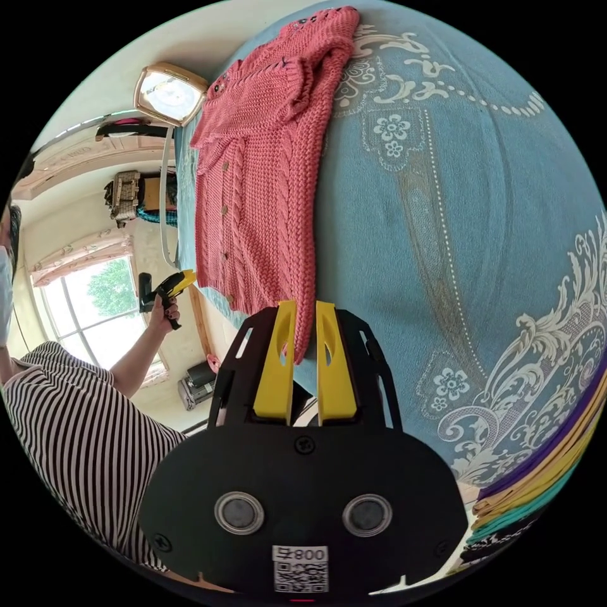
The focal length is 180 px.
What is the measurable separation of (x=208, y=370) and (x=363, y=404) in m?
3.852

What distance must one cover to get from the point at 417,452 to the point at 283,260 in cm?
23.2

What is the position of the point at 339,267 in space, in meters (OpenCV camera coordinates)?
(0.037, -0.046, 0.190)

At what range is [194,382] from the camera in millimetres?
2909

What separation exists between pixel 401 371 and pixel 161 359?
3.872 metres

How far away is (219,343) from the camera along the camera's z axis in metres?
2.772

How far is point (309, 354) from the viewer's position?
0.255 metres

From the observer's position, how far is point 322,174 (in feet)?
0.546

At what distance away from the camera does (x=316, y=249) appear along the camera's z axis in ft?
0.669

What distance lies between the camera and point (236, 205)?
27.5cm

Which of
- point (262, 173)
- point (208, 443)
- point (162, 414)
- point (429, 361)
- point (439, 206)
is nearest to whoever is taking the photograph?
point (208, 443)

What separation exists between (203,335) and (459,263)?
3.715 metres

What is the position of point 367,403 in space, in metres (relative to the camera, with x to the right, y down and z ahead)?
(0.024, 0.037, 0.062)

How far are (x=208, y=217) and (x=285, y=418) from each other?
49.0cm

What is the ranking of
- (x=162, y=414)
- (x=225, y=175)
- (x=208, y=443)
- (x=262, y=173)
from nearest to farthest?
(x=208, y=443)
(x=262, y=173)
(x=225, y=175)
(x=162, y=414)

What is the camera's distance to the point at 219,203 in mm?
334

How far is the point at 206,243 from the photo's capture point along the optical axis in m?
0.425

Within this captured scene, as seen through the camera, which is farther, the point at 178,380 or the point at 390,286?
the point at 178,380

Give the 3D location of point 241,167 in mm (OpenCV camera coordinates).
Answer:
(-113, -245, 240)

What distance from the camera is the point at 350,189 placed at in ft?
0.502

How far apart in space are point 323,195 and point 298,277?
0.100 metres

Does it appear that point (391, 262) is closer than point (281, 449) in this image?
No

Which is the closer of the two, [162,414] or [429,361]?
[429,361]
